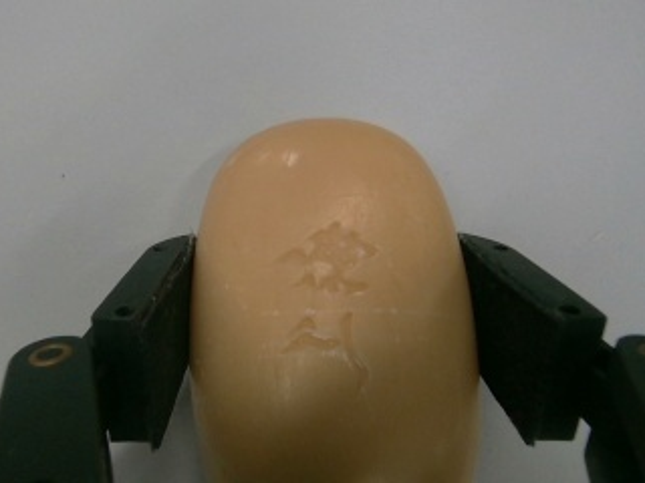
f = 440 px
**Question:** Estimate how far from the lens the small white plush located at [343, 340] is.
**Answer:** not found

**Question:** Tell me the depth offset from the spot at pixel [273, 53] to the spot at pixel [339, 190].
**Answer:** -0.047 m

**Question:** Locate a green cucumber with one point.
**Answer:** not in this picture

